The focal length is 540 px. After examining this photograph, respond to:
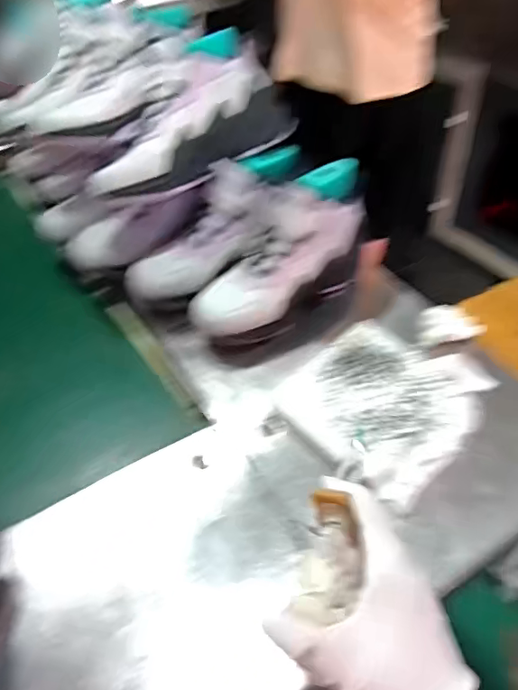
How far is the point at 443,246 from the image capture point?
6.523 feet

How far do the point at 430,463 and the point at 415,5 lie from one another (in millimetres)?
948

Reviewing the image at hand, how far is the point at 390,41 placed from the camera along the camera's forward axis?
104.6cm

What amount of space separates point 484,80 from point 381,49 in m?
0.82

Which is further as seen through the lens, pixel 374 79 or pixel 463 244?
pixel 463 244

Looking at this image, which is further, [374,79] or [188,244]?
[374,79]

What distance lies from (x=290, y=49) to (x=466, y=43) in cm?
90.0

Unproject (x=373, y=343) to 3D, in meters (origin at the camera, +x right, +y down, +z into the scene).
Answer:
(0.122, -0.002, 0.578)

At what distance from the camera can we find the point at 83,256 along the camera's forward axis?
26.56 inches

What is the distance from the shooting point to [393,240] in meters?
2.03

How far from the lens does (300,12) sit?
1.03 metres

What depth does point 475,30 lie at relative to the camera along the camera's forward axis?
163.5 centimetres

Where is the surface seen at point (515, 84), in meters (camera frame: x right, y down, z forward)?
(0.763, -0.775, 1.594)

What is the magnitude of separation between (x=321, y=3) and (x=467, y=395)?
32.93 inches

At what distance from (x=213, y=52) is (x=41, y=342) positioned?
0.41 m

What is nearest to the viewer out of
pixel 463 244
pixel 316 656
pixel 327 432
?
pixel 316 656

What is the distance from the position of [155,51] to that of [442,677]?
0.63 metres

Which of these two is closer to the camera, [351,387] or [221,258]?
[351,387]

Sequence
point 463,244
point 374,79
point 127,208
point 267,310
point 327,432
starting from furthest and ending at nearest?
point 463,244 → point 374,79 → point 127,208 → point 267,310 → point 327,432

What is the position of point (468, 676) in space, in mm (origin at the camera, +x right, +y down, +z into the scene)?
(114, 179, 297)

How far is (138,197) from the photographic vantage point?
0.59 metres

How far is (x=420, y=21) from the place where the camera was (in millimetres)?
1063

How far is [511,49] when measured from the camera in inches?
63.08
